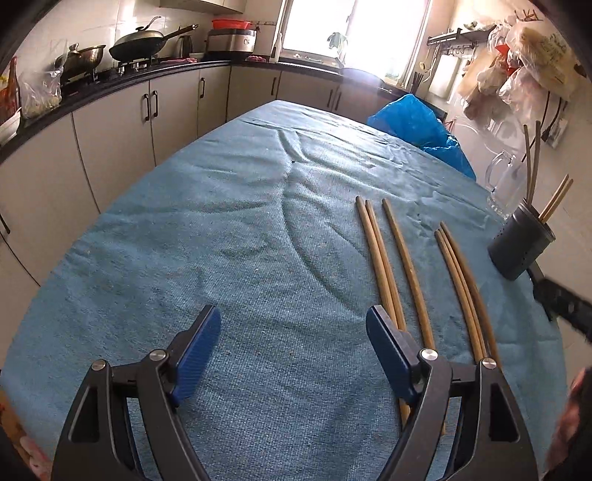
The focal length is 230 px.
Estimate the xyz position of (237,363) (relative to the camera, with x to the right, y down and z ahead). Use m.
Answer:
(-0.030, 0.062, 0.108)

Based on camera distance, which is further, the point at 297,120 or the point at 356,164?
the point at 297,120

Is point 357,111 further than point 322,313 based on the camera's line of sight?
Yes

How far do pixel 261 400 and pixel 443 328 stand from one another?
15.0 cm

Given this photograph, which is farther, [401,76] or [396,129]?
[401,76]

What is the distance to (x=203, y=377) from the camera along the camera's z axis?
9.7cm

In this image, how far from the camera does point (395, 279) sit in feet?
0.569

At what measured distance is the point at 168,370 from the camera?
63 mm

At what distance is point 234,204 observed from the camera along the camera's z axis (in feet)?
0.628

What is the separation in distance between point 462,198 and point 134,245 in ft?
1.636

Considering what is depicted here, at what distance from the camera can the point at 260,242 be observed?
16.9 cm

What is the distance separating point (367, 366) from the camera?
12.0cm

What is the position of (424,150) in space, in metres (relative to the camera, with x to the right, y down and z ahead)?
(0.371, -0.278, 0.528)

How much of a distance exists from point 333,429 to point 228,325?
0.084 m

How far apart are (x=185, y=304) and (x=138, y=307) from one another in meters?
0.032

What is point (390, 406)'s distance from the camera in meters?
0.103

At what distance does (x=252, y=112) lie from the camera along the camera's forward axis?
38.2 cm

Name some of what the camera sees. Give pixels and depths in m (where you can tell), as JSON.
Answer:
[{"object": "dark utensil holder", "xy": [520, 252]}, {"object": "glass jug", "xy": [507, 181]}, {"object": "single stick", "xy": [409, 269], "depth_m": 0.179}]
